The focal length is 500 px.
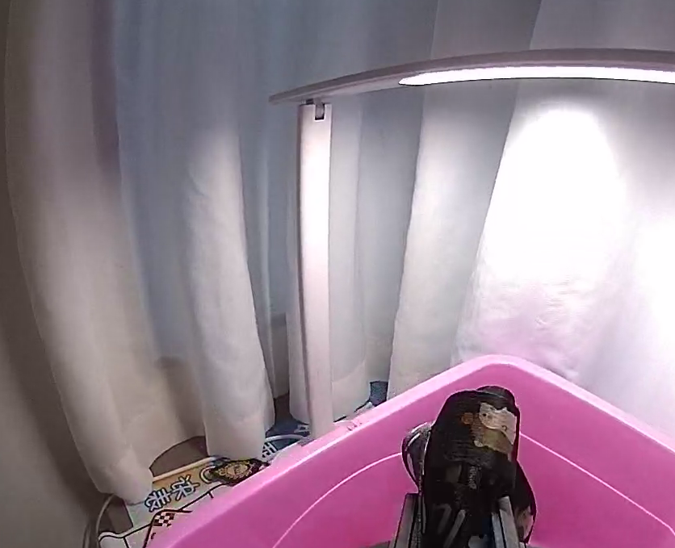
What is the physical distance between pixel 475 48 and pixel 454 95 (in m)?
0.05

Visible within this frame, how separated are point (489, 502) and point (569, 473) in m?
0.34

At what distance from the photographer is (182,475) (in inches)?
21.70

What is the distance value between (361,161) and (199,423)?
0.37 meters

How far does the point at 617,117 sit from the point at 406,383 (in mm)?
410

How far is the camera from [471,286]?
1.394 ft

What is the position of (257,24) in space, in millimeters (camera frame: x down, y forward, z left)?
(-246, 443, 90)

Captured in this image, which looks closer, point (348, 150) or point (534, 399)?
point (534, 399)

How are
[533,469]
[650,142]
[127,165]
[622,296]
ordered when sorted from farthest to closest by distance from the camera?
1. [127,165]
2. [533,469]
3. [622,296]
4. [650,142]

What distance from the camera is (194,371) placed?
52.7 cm

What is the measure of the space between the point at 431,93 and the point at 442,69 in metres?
0.18

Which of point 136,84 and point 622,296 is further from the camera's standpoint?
point 136,84

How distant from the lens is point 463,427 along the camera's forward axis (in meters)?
0.11

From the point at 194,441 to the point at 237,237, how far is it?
296mm

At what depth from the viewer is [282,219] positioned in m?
0.58

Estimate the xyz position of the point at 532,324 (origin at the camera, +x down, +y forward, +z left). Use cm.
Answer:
(3.9, 38.6, -16.0)

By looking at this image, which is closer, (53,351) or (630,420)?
(630,420)

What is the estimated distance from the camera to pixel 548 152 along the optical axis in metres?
0.34

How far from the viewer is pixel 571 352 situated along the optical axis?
0.38 metres

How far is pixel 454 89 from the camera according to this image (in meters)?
0.42

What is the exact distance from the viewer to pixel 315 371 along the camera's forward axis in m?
0.49

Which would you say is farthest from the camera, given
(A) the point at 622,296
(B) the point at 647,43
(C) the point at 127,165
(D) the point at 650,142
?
(C) the point at 127,165

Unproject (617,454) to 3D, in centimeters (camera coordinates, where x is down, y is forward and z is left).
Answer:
(14.1, 33.2, -22.3)
